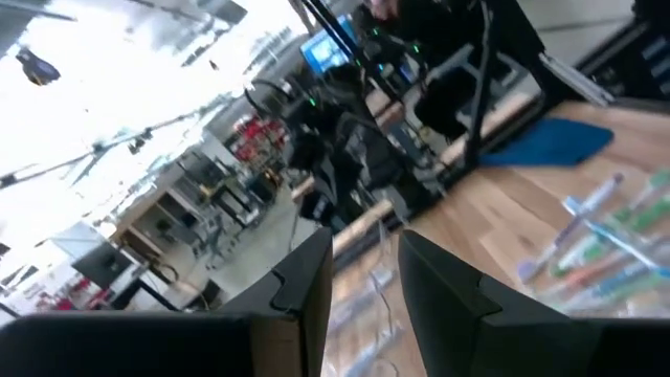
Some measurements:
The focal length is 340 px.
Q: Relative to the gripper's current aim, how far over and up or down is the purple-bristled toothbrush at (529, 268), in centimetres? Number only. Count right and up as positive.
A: [+24.9, -19.9]
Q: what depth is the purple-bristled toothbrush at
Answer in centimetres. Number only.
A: 45.6
